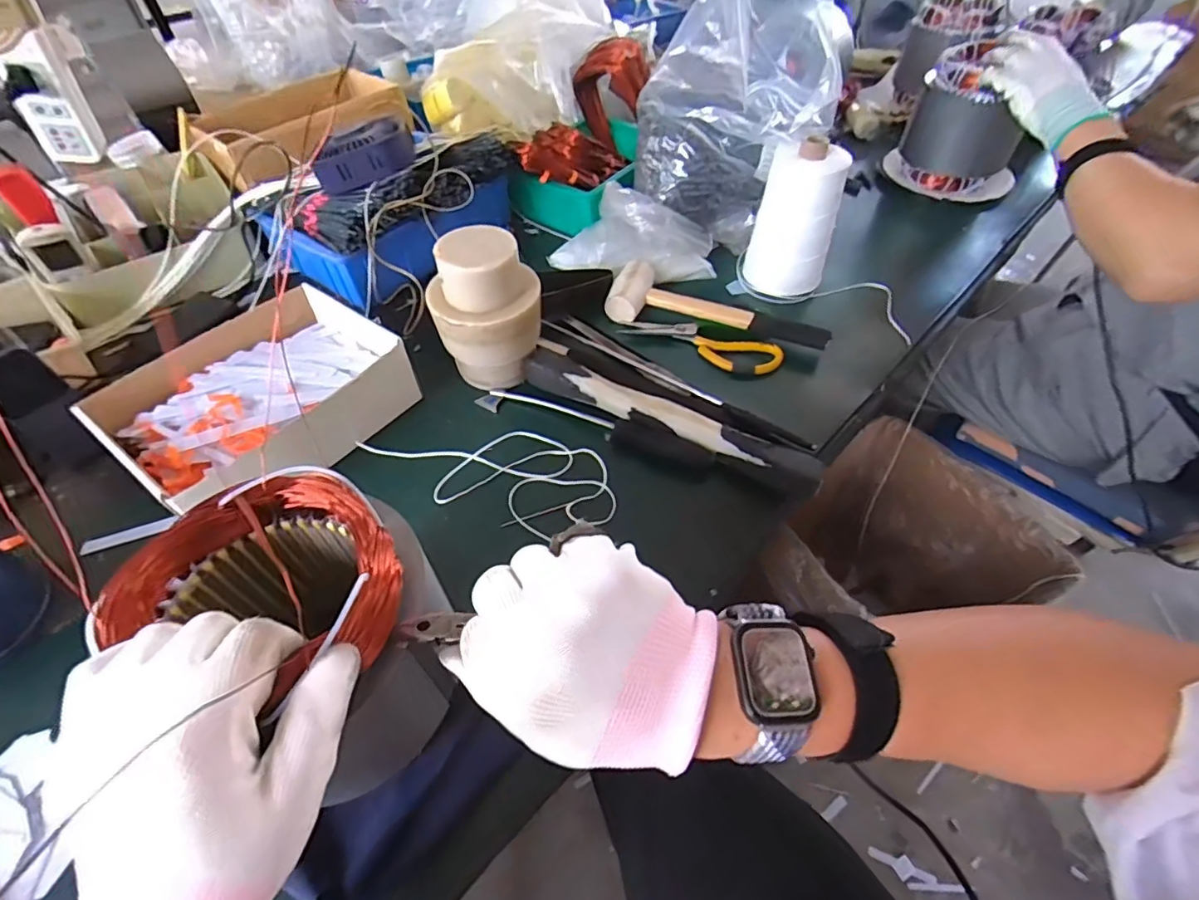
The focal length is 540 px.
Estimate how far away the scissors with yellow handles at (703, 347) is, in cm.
63.7
